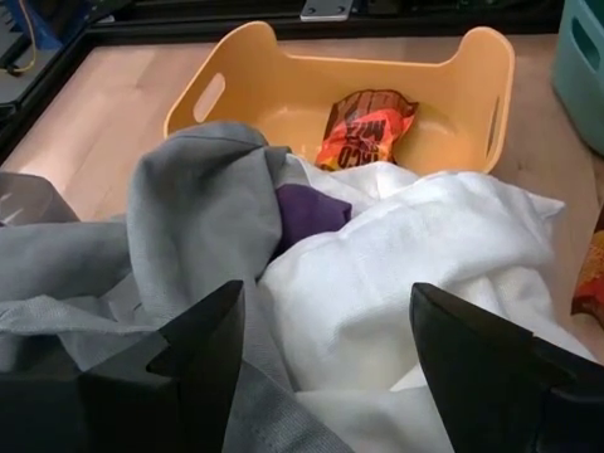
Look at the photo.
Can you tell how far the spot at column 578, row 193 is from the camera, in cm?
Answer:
About 28.3cm
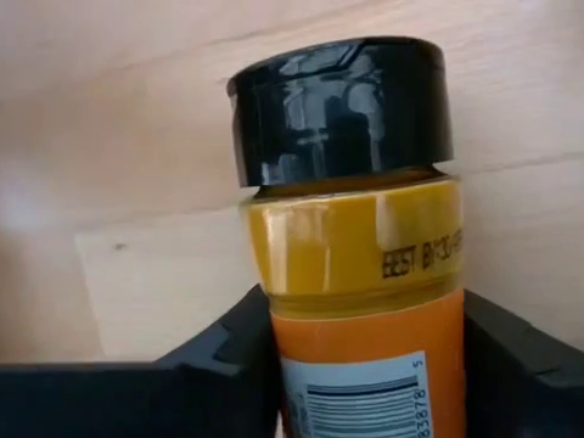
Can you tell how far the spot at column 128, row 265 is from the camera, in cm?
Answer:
About 13.0cm
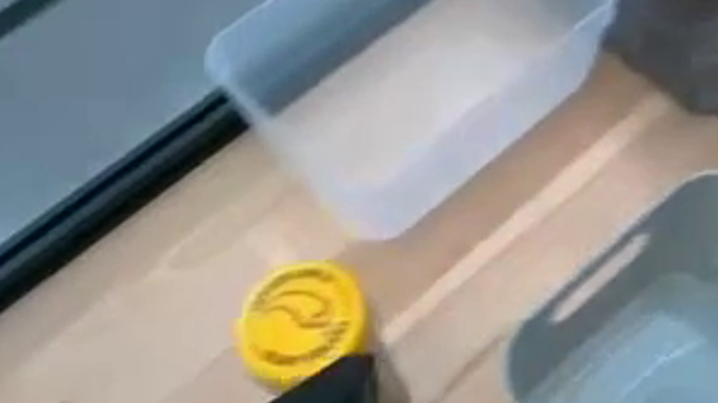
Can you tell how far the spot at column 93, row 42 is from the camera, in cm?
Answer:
About 174.8cm
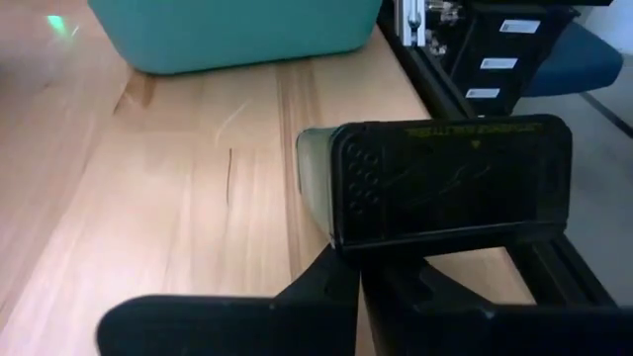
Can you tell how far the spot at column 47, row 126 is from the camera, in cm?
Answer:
About 17.1cm
